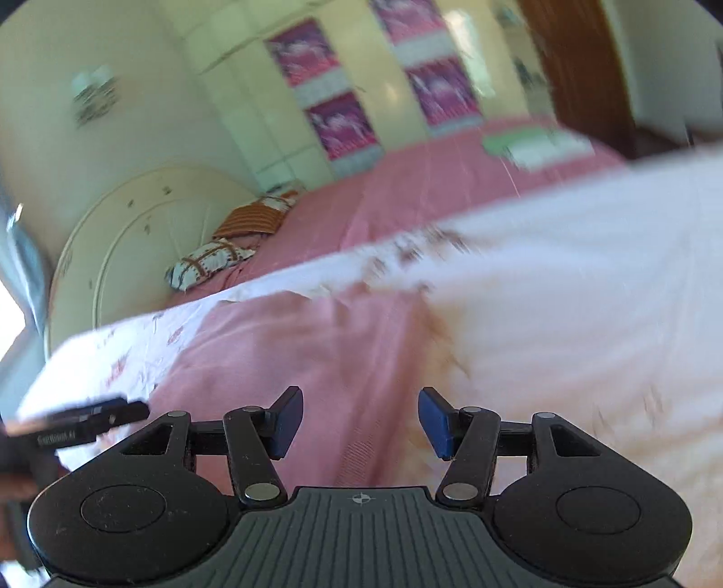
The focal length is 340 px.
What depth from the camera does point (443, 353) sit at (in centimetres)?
22.0

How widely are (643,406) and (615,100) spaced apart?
10.276 ft

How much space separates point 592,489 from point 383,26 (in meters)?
2.36

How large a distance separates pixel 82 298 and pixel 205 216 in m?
0.93

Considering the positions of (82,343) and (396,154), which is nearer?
(82,343)

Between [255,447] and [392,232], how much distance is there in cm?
90.8

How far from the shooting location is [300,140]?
2.15m

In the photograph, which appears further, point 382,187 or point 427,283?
point 382,187

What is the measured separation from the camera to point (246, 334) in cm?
27.3

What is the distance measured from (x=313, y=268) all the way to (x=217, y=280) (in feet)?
3.65

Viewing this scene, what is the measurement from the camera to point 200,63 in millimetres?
1726

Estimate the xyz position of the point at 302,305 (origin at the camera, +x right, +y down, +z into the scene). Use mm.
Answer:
(-53, -7, 296)

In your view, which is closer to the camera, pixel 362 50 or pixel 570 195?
pixel 570 195

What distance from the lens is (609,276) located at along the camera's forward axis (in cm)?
19.3

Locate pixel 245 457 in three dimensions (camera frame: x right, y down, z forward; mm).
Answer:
(-26, 32, 68)

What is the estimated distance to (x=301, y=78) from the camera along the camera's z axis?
1.84 m

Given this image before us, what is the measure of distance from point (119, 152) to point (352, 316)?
1.80 metres

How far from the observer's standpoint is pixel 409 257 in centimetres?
31.9

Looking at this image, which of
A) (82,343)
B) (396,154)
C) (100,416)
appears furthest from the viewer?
(396,154)

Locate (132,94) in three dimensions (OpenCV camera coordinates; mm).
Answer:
(-1333, -1268, 1308)

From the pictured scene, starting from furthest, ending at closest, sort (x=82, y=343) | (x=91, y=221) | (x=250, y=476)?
(x=91, y=221) > (x=82, y=343) > (x=250, y=476)

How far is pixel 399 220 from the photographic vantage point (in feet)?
3.22

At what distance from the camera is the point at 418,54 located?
1.65m
